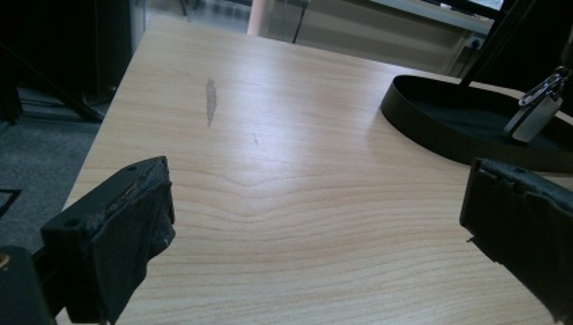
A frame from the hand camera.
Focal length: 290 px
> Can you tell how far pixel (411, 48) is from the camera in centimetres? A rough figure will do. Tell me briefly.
I'd say 147 cm.
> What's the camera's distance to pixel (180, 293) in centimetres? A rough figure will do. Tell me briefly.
14 cm.
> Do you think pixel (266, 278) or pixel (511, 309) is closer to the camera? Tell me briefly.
Pixel (266, 278) is nearer the lens.
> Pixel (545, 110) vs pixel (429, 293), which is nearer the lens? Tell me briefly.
It's pixel (429, 293).
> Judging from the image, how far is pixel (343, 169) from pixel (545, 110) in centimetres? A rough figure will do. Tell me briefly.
The distance is about 28 cm.
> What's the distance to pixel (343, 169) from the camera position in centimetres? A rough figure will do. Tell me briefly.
Roughly 25 cm from the viewpoint.
